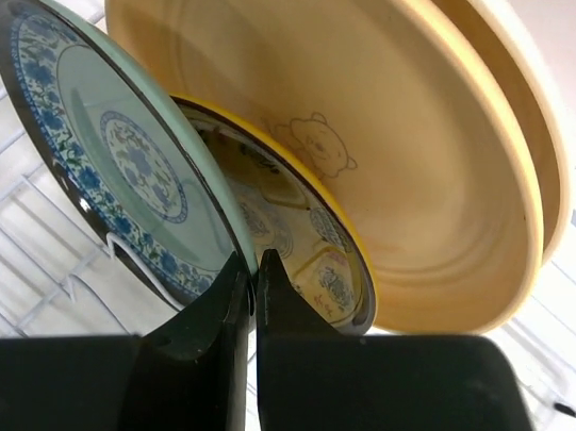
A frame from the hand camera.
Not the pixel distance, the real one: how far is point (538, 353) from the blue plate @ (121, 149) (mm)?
303 millimetres.
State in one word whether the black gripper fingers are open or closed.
Closed
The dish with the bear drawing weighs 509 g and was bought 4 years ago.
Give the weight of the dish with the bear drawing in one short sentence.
The dish with the bear drawing weighs 509 g.
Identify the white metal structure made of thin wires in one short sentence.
It is a wire dish rack.
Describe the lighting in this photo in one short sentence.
The scene is brightly lit, with the background looking washed out.
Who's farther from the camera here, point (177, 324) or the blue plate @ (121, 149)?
The blue plate @ (121, 149).
